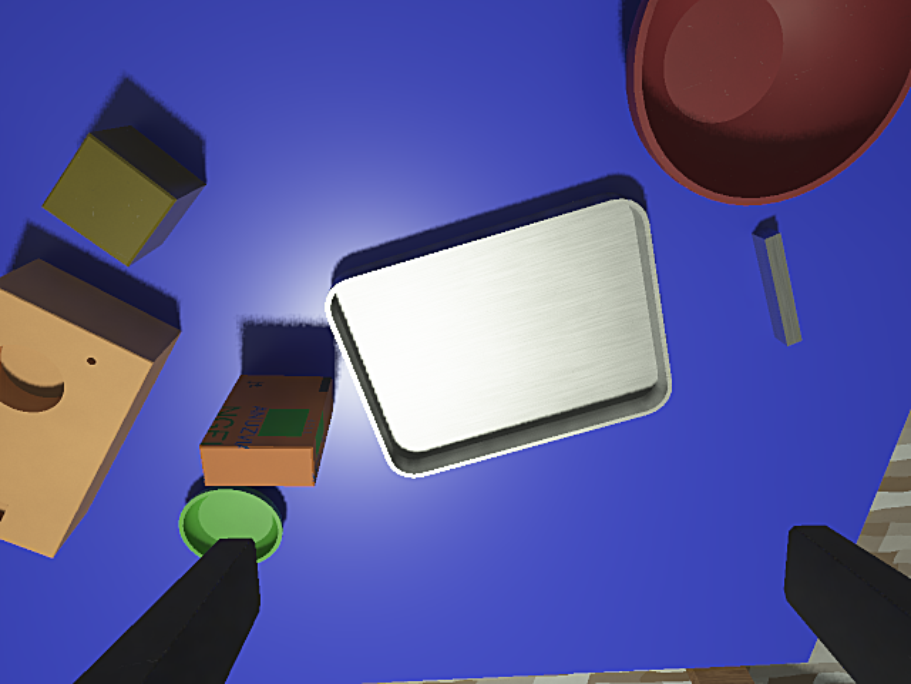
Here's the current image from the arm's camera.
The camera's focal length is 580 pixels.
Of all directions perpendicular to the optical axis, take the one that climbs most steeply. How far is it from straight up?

Around 65°.

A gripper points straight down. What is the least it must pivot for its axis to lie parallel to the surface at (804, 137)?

Around 32°.

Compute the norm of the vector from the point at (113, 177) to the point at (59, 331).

Around 3 in.

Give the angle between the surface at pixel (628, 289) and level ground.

Around 0°.

